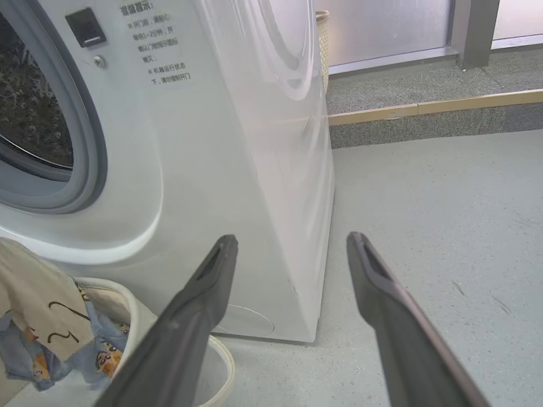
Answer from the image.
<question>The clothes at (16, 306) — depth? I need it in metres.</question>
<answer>0.292 m</answer>
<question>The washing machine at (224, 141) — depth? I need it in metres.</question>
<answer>0.213 m</answer>
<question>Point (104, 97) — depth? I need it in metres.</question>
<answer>0.234 m</answer>
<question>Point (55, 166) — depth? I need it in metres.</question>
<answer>0.392 m</answer>
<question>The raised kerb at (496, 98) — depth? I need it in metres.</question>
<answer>0.701 m</answer>
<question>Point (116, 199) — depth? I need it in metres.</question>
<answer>0.327 m</answer>
